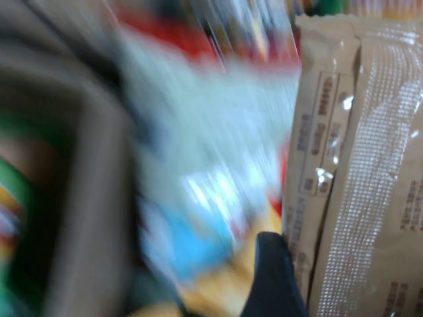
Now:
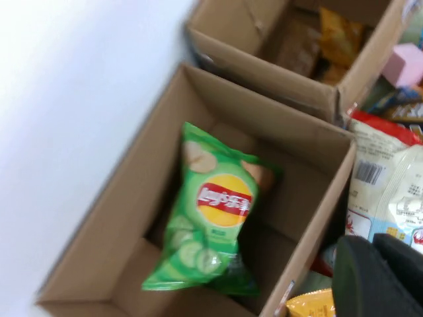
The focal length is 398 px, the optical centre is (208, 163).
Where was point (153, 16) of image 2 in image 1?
out of view
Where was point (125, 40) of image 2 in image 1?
out of view
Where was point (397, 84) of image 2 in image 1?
out of view
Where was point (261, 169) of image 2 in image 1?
[22, 142]
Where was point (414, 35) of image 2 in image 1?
out of view
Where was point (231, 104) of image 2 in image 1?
out of view
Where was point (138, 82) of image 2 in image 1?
out of view
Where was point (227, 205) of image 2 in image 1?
out of view
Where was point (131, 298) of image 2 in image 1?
out of view
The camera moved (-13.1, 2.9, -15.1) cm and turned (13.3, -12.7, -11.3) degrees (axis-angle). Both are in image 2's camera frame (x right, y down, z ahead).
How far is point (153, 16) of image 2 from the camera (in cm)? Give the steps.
In image 1: out of view, so can't triangulate
Depth ≈ 36.8 cm
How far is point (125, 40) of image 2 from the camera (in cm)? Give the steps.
In image 1: out of view, so can't triangulate
Depth ≈ 34.8 cm
